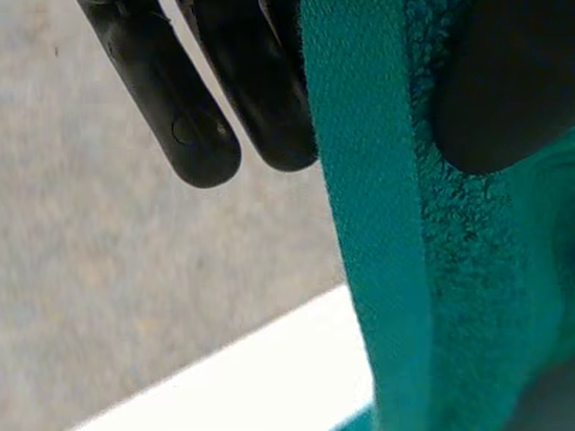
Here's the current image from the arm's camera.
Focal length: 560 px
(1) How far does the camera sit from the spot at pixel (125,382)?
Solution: 0.657 m
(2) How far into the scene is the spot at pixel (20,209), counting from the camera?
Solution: 0.616 m
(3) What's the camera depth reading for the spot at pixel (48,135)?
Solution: 0.613 m
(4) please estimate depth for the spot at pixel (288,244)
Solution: 0.682 m
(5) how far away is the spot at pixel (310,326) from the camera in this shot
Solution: 0.619 m
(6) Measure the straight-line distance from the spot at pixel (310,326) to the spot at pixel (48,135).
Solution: 0.344 m
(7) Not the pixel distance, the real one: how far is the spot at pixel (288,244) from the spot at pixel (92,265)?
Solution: 0.217 m
